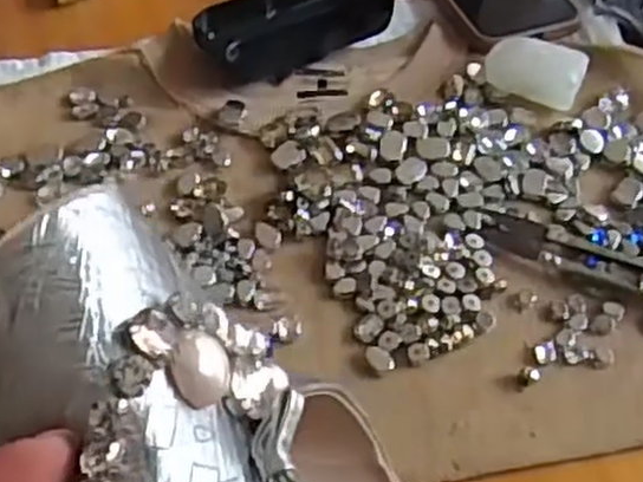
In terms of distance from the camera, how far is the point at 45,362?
0.186 m

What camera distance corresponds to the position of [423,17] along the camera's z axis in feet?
1.737

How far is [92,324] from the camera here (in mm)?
188

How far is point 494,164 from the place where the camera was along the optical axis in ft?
1.532

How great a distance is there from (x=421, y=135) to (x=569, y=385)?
15.4cm

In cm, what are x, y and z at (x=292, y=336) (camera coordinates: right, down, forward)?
(-1.3, 4.4, 41.4)

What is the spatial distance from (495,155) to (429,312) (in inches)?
4.10

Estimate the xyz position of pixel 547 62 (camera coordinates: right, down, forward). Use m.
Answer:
(0.123, -0.097, 0.481)

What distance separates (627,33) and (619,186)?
4.59 inches

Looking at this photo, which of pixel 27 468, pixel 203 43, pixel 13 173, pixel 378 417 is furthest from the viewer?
pixel 203 43

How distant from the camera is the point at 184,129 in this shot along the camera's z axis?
0.475 m

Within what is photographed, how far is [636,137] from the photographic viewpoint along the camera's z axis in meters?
0.479

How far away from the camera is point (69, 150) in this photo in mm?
466

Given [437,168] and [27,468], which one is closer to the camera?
[27,468]

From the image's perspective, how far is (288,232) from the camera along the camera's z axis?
443 millimetres

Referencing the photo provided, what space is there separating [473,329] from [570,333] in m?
0.046

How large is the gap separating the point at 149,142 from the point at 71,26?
0.119 meters

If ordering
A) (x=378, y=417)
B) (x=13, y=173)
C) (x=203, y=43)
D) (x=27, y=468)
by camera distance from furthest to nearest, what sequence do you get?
(x=203, y=43) → (x=13, y=173) → (x=378, y=417) → (x=27, y=468)

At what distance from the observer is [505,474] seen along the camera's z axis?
38.3cm

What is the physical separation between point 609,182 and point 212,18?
23.6 centimetres

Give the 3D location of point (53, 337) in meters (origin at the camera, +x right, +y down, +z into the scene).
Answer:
(-0.055, 0.020, 0.186)

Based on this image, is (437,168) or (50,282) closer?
(50,282)
